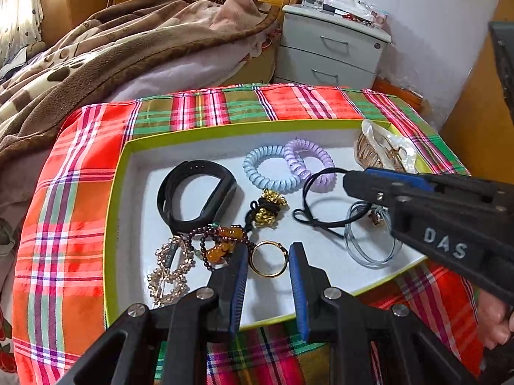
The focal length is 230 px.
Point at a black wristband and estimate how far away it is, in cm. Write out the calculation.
Location: (220, 198)
Edges: (157, 207), (235, 178)
Span in the image = √((235 − 157)² + (207 − 178)²) = 83 px
Actual span ≈ 6.0 cm
Depth = focal length × actual span / span in the image = 230 × 6.0 / 83 = 16.6 cm
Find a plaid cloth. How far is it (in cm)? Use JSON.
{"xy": [269, 373], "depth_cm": 10.3}
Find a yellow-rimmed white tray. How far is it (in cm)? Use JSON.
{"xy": [136, 229], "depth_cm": 14.8}
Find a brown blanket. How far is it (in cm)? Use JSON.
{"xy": [107, 64], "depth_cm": 30.7}
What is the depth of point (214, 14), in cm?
67.8
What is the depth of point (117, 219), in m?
0.129
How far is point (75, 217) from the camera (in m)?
0.141
